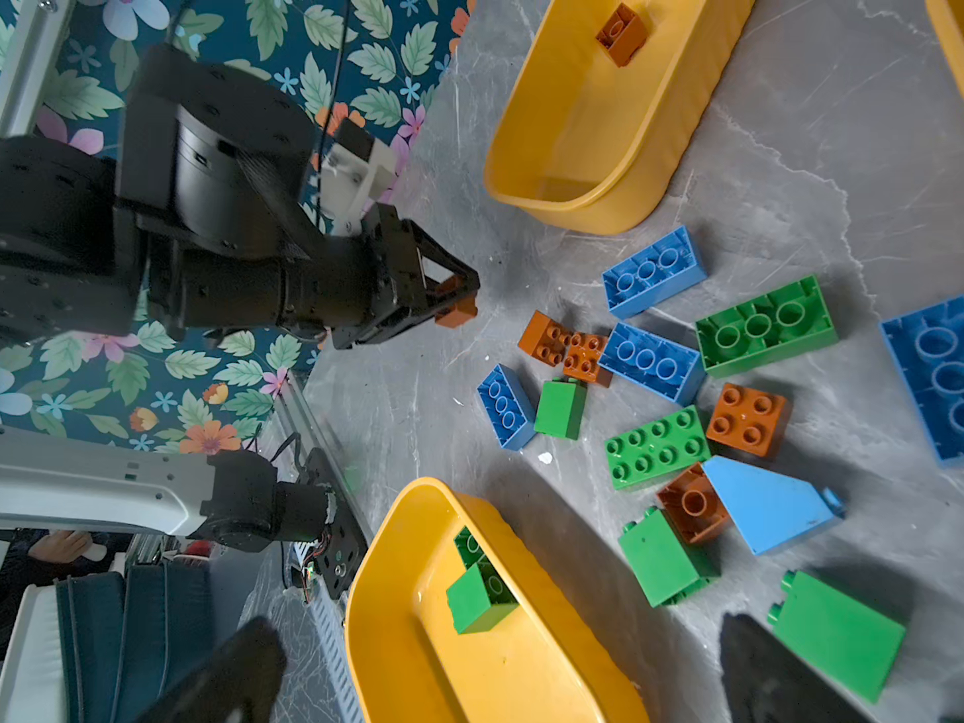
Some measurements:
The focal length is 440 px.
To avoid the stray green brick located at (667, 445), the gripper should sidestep left.
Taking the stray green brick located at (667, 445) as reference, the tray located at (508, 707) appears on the left side in the photo.
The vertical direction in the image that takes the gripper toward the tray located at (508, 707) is down.
